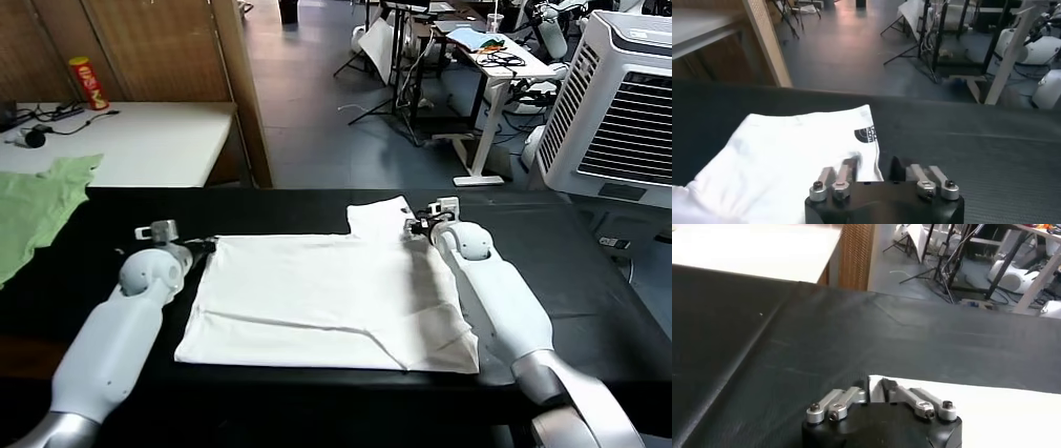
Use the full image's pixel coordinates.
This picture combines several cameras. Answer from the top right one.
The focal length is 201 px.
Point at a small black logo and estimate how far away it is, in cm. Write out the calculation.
Position in the image: (866, 134)
Opposite edges: (856, 137), (876, 133)
Apparent size = sqrt((876 - 856)^2 + (137 - 133)^2) = 20 px
Physical size ≈ 2.6 cm
Distance = focal length * physical size / apparent size = 201 * 2.6 / 20 = 26.1 cm
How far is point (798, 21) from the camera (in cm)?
359.1
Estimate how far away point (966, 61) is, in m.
2.16
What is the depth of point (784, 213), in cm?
18.1
